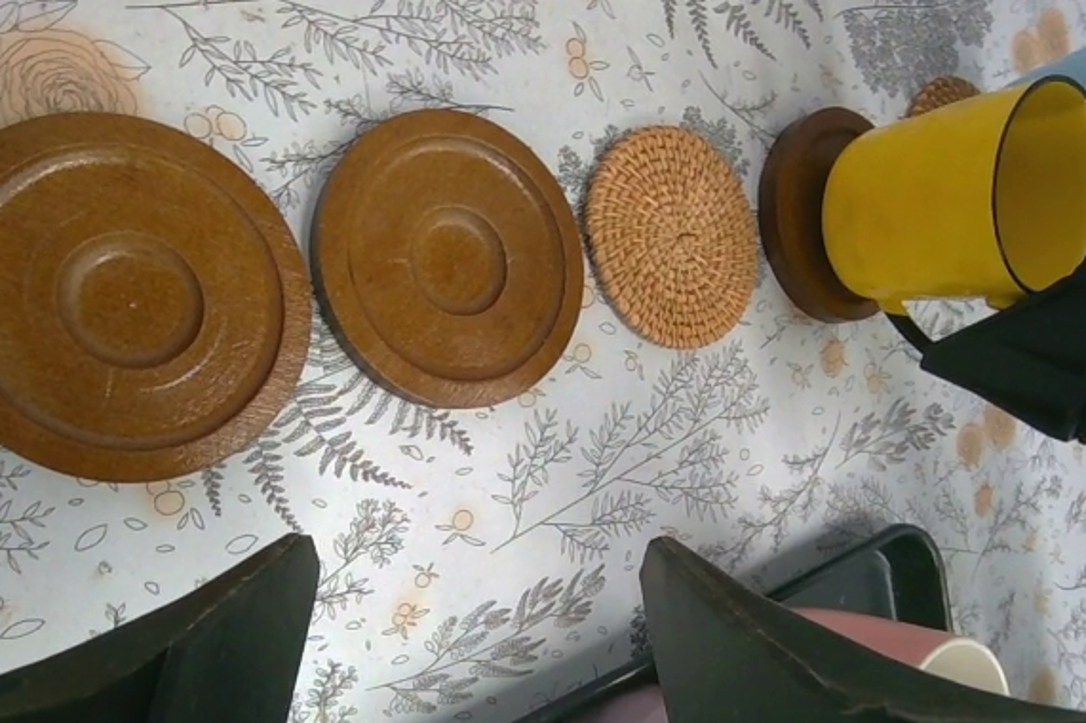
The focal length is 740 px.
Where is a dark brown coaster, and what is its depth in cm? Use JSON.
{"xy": [801, 160], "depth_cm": 36.3}
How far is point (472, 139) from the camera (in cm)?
27.3
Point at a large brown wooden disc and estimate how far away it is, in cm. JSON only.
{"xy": [107, 284], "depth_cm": 22.0}
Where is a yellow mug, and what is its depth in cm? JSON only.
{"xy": [970, 198], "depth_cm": 29.3}
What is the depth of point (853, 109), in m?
0.40
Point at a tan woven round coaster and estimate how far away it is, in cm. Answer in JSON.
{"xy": [670, 217], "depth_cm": 32.7}
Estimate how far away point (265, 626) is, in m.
0.12
